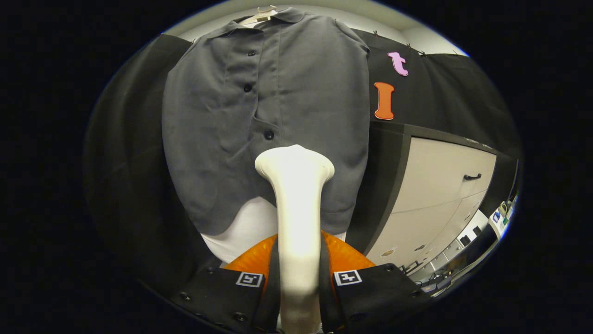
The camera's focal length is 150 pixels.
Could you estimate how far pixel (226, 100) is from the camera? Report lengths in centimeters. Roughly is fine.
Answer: 22
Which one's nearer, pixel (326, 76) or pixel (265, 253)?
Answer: pixel (265, 253)
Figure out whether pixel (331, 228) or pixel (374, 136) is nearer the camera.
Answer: pixel (374, 136)
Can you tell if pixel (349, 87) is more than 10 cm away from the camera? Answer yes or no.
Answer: Yes.
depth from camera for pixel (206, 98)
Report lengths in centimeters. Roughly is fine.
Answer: 21
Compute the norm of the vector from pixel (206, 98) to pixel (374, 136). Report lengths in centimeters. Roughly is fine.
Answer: 32
